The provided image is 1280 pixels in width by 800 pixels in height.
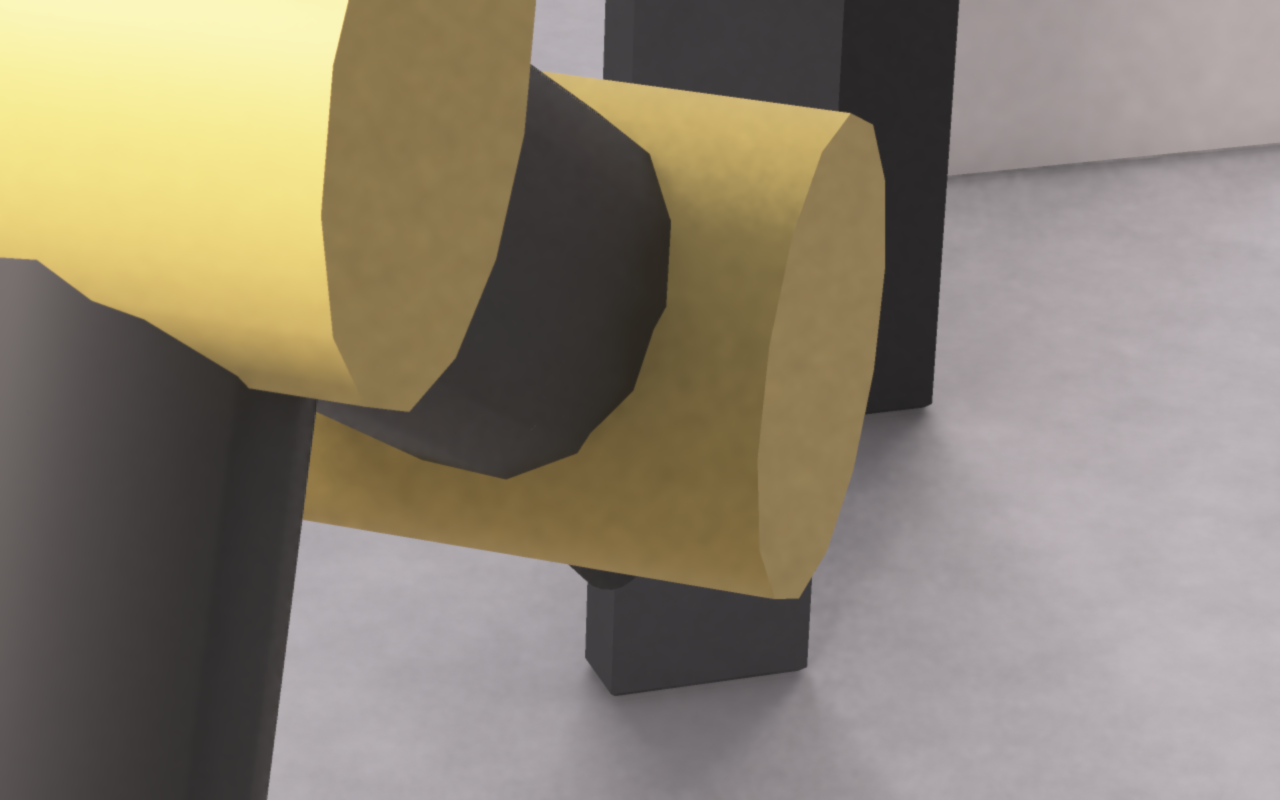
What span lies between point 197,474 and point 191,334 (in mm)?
25

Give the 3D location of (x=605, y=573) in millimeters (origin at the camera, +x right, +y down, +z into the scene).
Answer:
(-9, 44, 1069)

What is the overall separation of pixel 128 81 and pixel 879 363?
2.29 meters

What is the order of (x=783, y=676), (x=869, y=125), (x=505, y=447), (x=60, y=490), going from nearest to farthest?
(x=60, y=490) < (x=505, y=447) < (x=869, y=125) < (x=783, y=676)

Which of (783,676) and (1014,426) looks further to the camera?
(1014,426)

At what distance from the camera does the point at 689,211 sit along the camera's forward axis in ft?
2.91

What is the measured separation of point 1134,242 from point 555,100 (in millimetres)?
2489

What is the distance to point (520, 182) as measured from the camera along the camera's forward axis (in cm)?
80.6

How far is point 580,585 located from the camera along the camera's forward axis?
272.0 cm

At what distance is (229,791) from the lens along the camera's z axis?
0.73 meters

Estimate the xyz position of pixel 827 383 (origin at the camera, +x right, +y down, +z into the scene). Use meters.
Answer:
(0.042, -0.004, 0.934)

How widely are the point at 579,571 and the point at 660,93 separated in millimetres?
182

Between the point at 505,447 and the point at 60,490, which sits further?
the point at 505,447

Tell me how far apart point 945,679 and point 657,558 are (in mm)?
1722

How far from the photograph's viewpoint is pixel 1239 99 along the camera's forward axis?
11.383 ft

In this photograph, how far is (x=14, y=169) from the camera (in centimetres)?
69.0

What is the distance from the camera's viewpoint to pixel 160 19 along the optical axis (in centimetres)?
68.0

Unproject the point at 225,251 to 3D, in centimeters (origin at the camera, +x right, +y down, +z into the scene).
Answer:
(-6.8, -2.4, 68.7)

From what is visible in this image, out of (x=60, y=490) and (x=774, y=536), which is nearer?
(x=60, y=490)

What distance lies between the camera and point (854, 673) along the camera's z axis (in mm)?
2622

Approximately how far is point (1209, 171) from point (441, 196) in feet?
9.05

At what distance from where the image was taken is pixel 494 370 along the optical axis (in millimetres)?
834

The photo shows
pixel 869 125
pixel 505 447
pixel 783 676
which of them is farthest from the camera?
pixel 783 676
